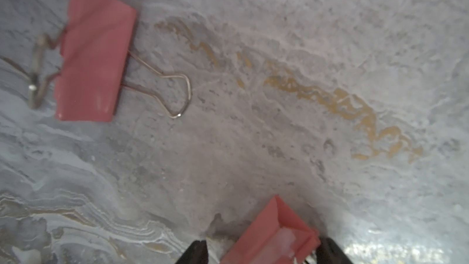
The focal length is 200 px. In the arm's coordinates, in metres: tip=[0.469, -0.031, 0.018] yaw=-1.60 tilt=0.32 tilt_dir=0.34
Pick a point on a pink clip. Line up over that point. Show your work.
Pink clip: at (259, 258)
Where the gripper would land: (262, 245)
Offset right in the image ≈ 0.001 m
Offset up in the image ≈ 0.005 m (measured in the arm's xy plane; from this camera angle, the point appears below the landing spot)
Image right, in the arm's axes = (cos(yaw), sin(yaw)) = (cos(-1.60), sin(-1.60)) = (-0.029, -1.000)
Image up, in the arm's axes = (-sin(yaw), cos(yaw)) = (1.000, -0.029)
Move = offset right × image right + offset up × image up = 0.001 × (-0.029, -1.000) + 0.005 × (1.000, -0.029) = (0.005, -0.001) m
Goal = tip + move = (0.469, -0.031) + (0.005, -0.001) = (0.474, -0.032) m
Distance to move = √(0.005² + (-0.001)²) = 0.005 m
Lined up already (within 0.02 m)? 0.005 < 0.02, so yes
